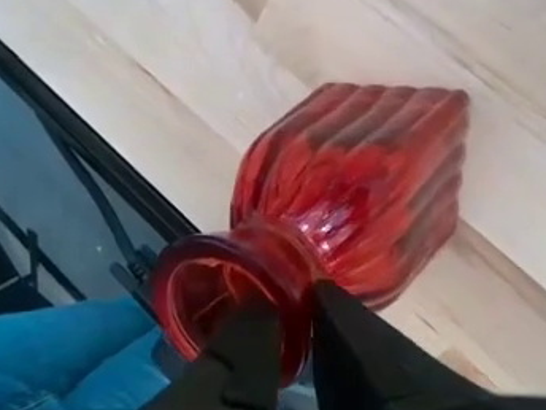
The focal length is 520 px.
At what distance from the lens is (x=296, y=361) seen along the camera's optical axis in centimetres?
9.6

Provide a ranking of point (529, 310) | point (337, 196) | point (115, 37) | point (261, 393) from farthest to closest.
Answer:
1. point (115, 37)
2. point (529, 310)
3. point (337, 196)
4. point (261, 393)

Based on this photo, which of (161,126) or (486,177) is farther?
(161,126)

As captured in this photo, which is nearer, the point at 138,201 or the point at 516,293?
the point at 516,293

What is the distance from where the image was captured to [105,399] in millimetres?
654

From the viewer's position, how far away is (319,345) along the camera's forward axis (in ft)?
0.29

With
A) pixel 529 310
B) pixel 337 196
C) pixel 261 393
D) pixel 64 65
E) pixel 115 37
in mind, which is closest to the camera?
pixel 261 393

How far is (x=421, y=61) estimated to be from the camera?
17.4 cm

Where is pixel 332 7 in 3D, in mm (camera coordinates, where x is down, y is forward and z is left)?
(-69, 182, -20)

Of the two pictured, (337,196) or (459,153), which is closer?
(337,196)

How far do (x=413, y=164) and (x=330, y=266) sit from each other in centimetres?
4.1

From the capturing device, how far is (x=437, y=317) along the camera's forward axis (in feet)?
0.68

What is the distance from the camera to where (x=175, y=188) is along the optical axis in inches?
9.94

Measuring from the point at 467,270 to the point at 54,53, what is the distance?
22.2 centimetres

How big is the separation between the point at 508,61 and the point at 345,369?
0.13 metres

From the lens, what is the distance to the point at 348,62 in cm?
18.6

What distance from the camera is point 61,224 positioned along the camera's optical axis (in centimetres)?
179.2

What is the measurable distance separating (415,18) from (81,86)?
0.17 m

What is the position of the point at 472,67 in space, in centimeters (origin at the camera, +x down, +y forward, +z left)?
(-4.3, 16.7, -6.3)

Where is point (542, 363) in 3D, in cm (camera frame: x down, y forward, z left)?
(5.8, 19.2, -9.8)

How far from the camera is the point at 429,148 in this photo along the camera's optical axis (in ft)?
0.48
